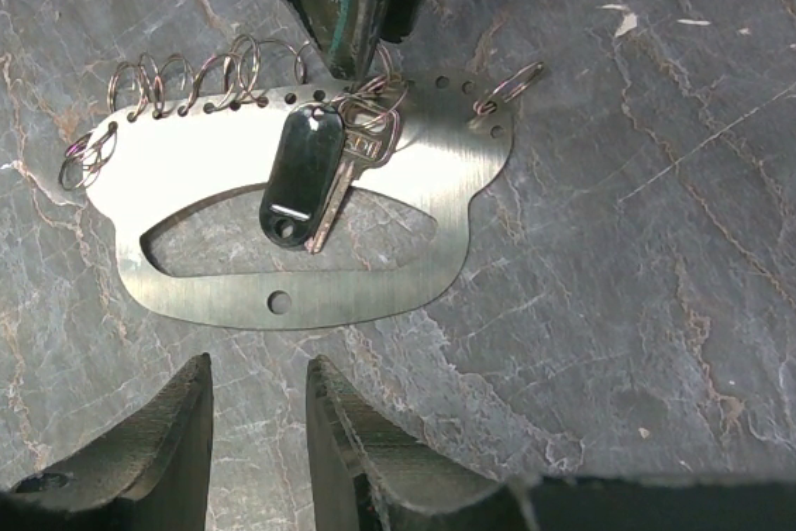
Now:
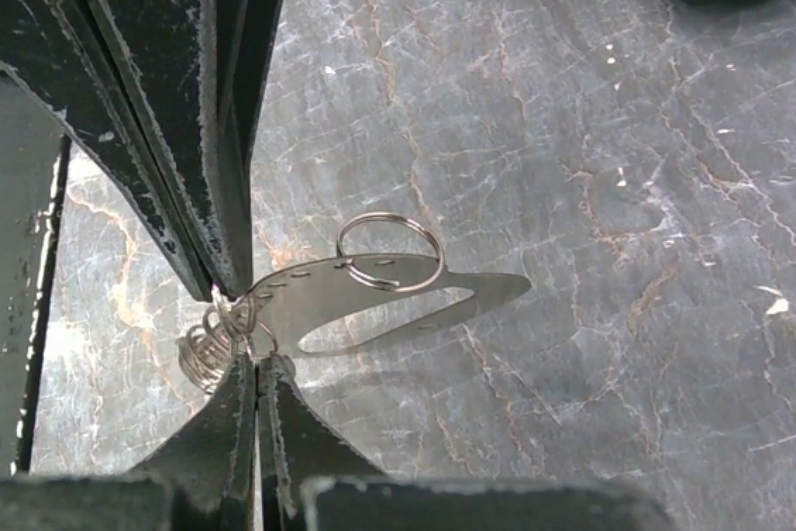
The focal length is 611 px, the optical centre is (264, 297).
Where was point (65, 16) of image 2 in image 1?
moved
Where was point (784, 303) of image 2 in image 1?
[632, 18]
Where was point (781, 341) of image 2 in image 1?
[635, 65]
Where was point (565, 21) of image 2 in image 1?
out of view
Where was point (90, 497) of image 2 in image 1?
on the gripper
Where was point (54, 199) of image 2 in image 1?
out of view
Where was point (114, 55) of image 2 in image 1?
moved
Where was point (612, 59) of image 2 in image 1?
out of view
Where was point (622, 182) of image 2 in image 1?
out of view
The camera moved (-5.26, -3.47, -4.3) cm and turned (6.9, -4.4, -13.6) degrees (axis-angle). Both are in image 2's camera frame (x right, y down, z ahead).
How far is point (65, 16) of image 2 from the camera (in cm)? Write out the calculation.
Match in image 1: it moved, so can't triangulate
Depth ≈ 8.2 cm
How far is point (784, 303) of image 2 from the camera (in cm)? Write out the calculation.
Match in image 1: (632, 18)
Lens distortion: small
With the camera's turn undone = (632, 18) rotated by (-6.9, 4.4, 13.6) degrees = (732, 189)
Disparity in y = 189 - 303 = -114 px
Pixels from centre = 189 - 297 = -108 px
Depth = (focal length × move down - pixels from centre × move ahead) / disparity = (611 × (-3.47) - (-108) × (-4.3)) / (-114) = (-2120.17 - 464.4) / (-114) = -2584.57 / (-114) = 22.7 cm
